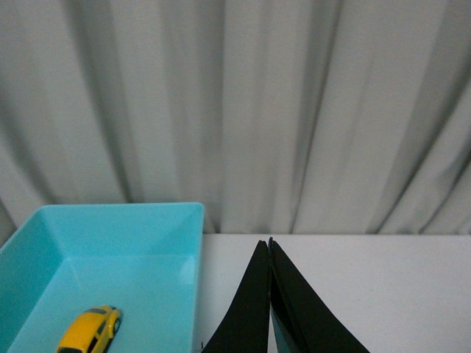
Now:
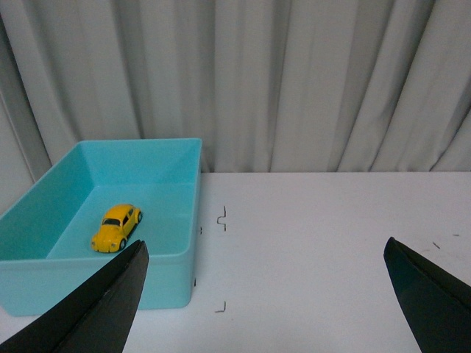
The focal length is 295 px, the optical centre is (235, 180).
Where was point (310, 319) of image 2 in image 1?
out of view
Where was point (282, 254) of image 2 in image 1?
hidden
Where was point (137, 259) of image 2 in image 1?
on the gripper
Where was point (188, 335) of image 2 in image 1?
out of view
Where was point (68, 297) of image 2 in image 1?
on the gripper
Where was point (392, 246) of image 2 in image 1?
on the gripper
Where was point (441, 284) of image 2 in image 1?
on the gripper
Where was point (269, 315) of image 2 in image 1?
out of view
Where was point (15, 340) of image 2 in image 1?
on the gripper
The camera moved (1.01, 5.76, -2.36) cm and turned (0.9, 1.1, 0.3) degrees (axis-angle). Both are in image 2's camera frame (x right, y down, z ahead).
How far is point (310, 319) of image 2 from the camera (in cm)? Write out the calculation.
Match in image 1: out of view, so can't triangulate
Estimated depth ≈ 36.2 cm
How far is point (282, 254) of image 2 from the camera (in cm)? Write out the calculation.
Match in image 1: hidden, so can't triangulate
Estimated depth ≈ 45.2 cm
